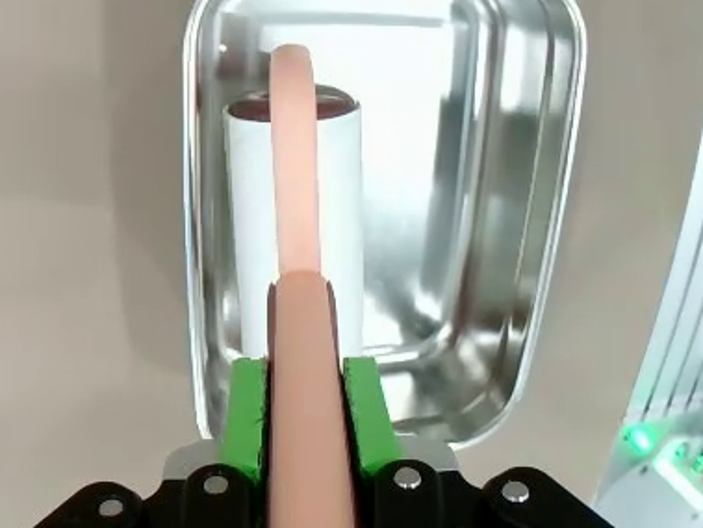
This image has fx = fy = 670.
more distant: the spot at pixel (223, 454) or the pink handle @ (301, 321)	The pink handle @ (301, 321).
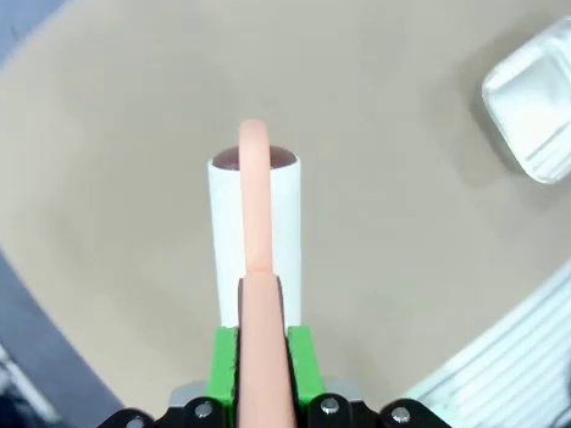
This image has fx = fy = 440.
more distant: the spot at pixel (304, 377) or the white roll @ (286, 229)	The white roll @ (286, 229).
